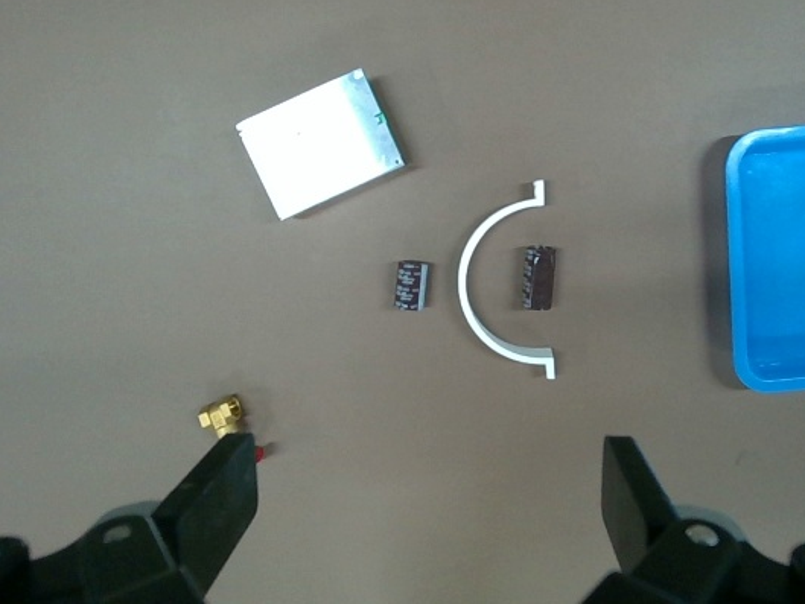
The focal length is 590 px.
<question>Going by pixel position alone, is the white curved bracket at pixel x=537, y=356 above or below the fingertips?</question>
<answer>above</answer>
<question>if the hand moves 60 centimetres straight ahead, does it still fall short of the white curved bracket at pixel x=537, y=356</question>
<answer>no</answer>
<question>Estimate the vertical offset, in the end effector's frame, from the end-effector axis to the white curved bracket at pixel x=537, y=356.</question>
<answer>8.7 centimetres down</answer>
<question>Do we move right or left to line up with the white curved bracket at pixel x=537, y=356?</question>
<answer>right</answer>
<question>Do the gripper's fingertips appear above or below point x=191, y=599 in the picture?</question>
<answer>above</answer>
